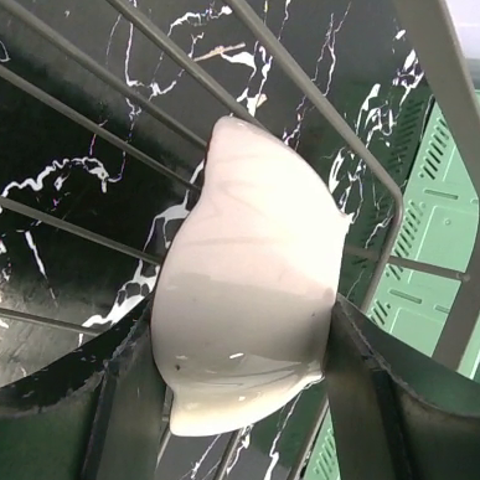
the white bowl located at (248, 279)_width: 4 cm
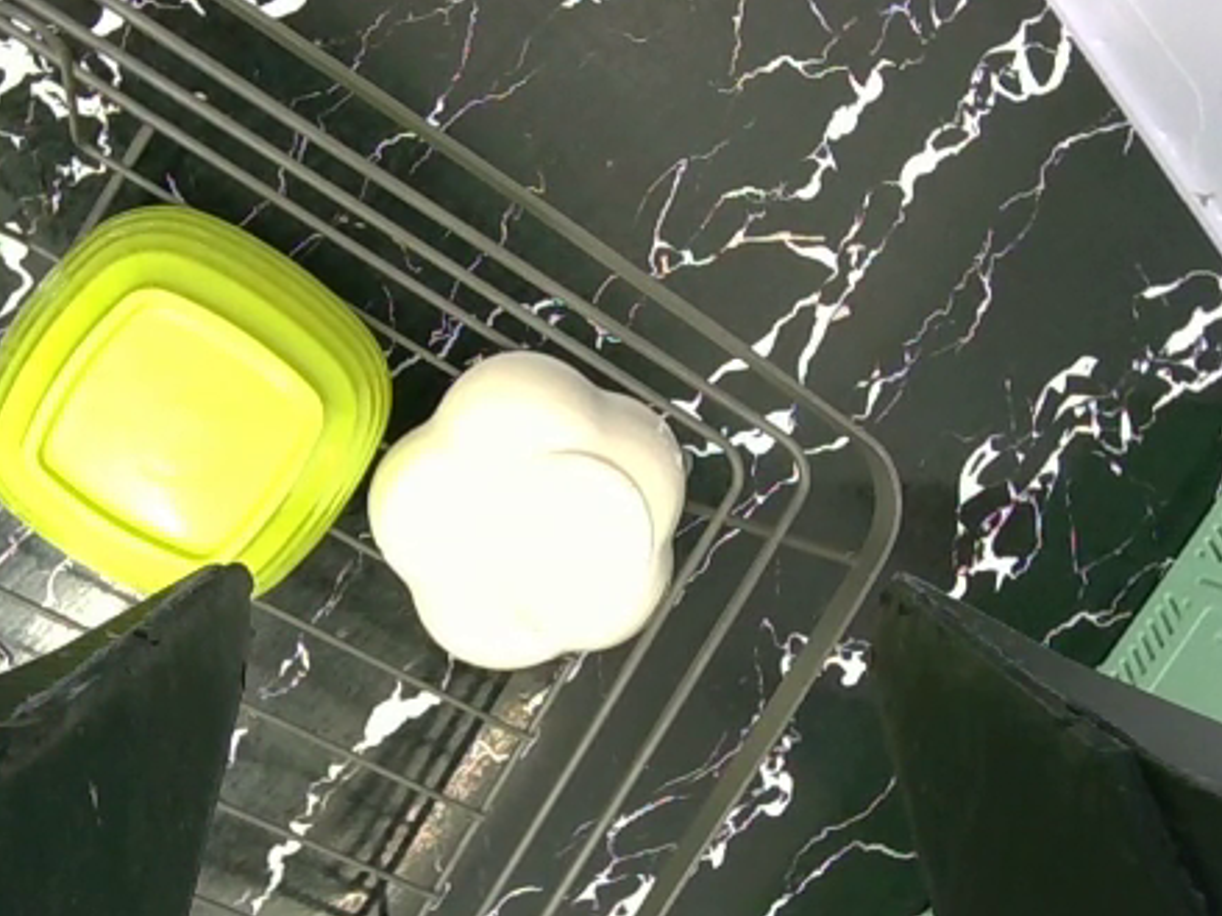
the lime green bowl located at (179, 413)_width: 10 cm
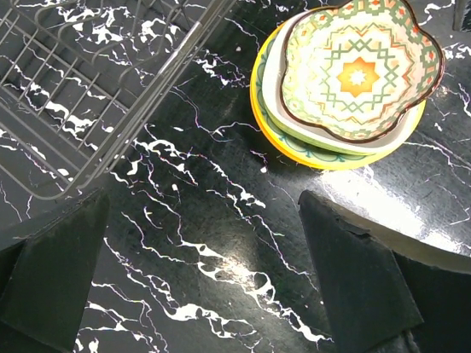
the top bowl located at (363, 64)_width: 10 cm
